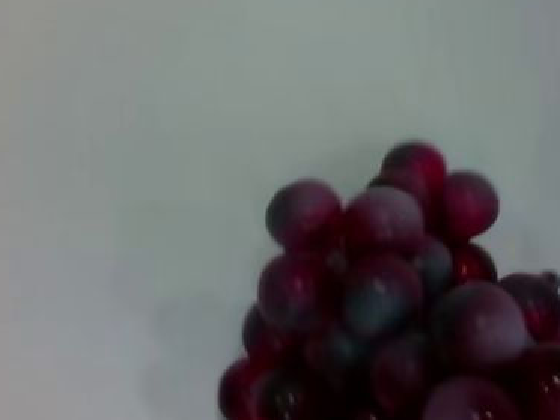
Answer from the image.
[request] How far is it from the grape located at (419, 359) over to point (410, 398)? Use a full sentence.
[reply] In the real scene, the grape located at (419, 359) and point (410, 398) are separated by 0.3 in, point to point.
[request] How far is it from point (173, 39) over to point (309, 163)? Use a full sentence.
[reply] In the real scene, point (173, 39) and point (309, 163) are separated by 2.5 in, point to point.
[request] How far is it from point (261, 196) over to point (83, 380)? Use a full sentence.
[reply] In the real scene, point (261, 196) and point (83, 380) are separated by 2.9 in, point to point.
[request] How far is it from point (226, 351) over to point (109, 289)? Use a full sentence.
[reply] In the real scene, point (226, 351) and point (109, 289) are separated by 1.5 in, point to point.
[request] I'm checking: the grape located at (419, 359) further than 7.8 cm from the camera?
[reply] yes
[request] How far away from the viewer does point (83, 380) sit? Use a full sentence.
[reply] Looking through the camera, point (83, 380) is about 9.8 in away.
